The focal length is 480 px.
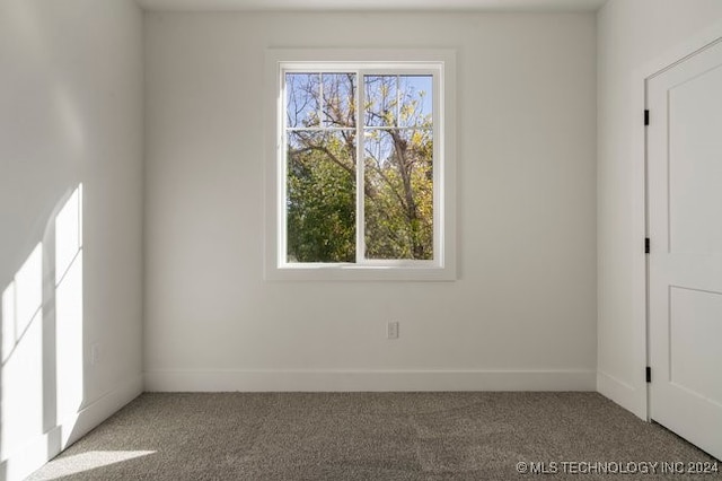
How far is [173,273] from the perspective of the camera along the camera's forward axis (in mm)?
3377

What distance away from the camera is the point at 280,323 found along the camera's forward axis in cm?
338

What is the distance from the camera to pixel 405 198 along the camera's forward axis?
3521 mm

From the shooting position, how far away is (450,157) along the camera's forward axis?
133 inches

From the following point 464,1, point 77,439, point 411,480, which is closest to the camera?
point 411,480

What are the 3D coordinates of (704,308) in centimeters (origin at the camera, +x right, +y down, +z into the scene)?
(173, 34, 242)

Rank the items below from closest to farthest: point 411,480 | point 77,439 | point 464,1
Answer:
point 411,480, point 77,439, point 464,1

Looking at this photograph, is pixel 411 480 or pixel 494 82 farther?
pixel 494 82

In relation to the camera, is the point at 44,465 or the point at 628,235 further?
the point at 628,235

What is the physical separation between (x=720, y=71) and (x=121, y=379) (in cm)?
375

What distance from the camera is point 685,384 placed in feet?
8.41

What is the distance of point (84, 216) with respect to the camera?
2654mm

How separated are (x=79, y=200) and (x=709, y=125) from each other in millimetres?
3284

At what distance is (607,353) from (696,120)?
62.8 inches

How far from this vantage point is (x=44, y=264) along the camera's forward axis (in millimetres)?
2326

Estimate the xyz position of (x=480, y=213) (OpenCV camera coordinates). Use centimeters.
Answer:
(84, -19, 339)

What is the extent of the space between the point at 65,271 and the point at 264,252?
48.3 inches

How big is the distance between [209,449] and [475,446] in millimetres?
1356

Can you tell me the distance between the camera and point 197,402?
3127mm

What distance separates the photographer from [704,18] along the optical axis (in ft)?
7.80

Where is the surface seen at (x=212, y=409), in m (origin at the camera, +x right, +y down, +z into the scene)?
(-0.93, 1.05, 3.00)

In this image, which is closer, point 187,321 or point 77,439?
point 77,439

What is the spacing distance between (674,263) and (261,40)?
9.74ft
